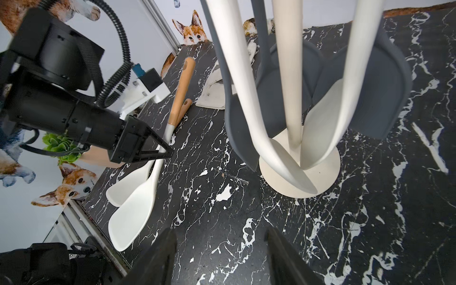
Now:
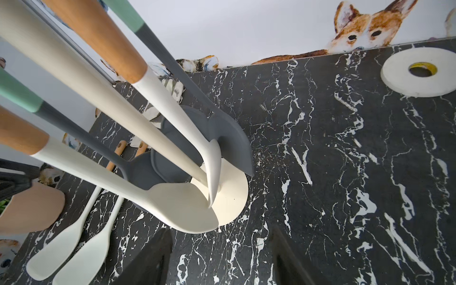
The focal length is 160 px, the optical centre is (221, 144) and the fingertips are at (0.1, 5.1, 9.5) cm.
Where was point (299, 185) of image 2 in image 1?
[423, 171]
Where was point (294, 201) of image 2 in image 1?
[413, 189]
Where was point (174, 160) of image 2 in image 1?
[290, 101]
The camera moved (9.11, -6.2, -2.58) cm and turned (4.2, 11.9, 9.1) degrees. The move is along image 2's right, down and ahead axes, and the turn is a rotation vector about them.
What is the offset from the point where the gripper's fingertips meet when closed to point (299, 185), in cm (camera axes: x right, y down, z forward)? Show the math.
Same point in image 1: (423, 171)
Lens distortion: small
Without the rotation = (423, 171) rotated by (-4.2, -11.9, -9.1) degrees = (357, 153)
Shift in x = 357 - 299 = 58 px
Pixels from centre = 357 - 221 = 136 px
Depth = (focal length · move right - pixels from centre · move ahead) / shift = (160 · 9.11 - 136 · (-2.58)) / 58 = (1457.6 - (-350.88)) / 58 = 1808.48 / 58 = 31.2 cm
Right of the camera ≈ 15.3 cm
Down from the camera ≈ 7.6 cm
From the fingertips = (right, down, depth) - fingertips = (15.3, 7.6, 31.2) - (0.1, 5.1, 9.5) = (15.2, 2.5, 21.7) cm
Between the fingers? no
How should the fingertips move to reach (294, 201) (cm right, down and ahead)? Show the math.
Same point in image 1: (413, 189)
Lens distortion: small
Without the rotation = (413, 189) rotated by (-4.2, -11.9, -9.1) degrees = (354, 169)
Shift in x = 354 - 294 = 60 px
Pixels from centre = 354 - 221 = 133 px
Depth = (focal length · move right - pixels from centre · move ahead) / shift = (160 · 9.11 - 133 · (-2.58)) / 60 = (1457.6 - (-343.14)) / 60 = 1800.74 / 60 = 30.0 cm
Right of the camera ≈ 13.8 cm
Down from the camera ≈ 10.0 cm
From the fingertips = (right, down, depth) - fingertips = (13.8, 10.0, 30.0) - (0.1, 5.1, 9.5) = (13.7, 4.9, 20.5) cm
Between the fingers? no
